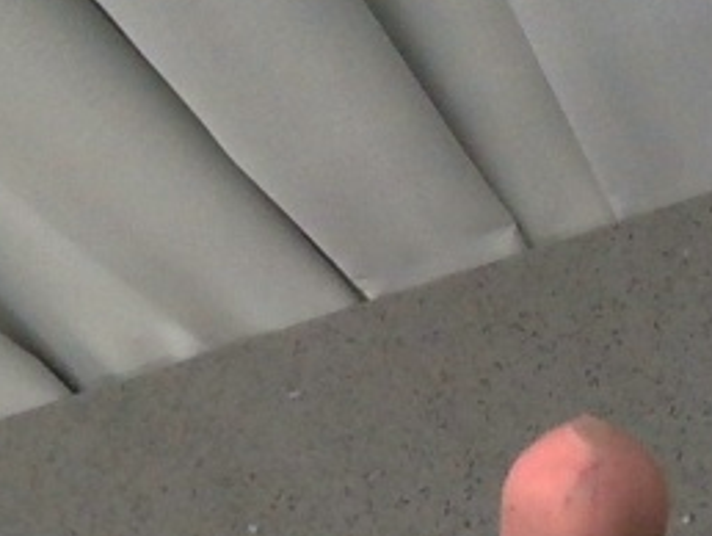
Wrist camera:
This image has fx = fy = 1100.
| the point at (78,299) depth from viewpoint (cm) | 55.3 |
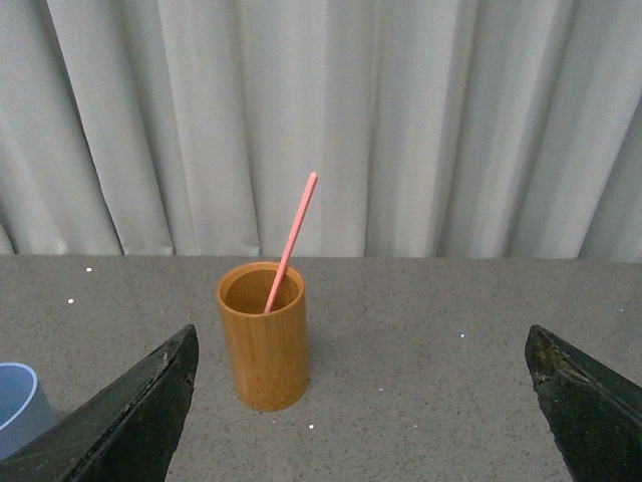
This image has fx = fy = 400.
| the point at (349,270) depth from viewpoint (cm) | 61.2 |
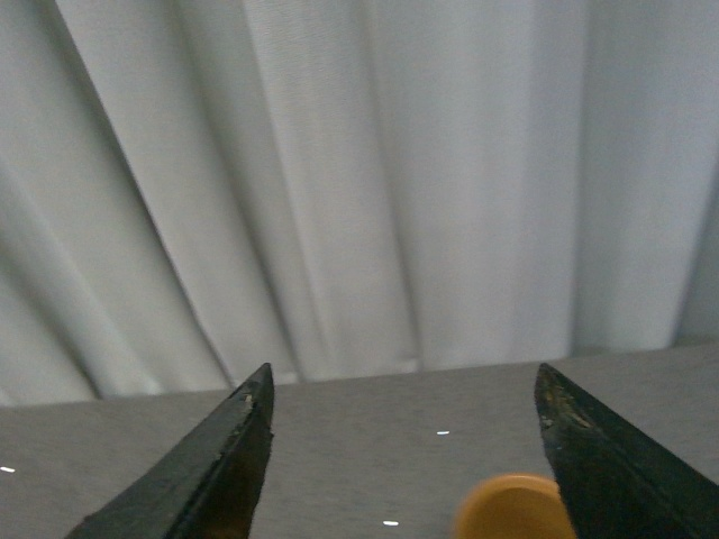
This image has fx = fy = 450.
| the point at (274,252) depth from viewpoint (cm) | 45.5 |
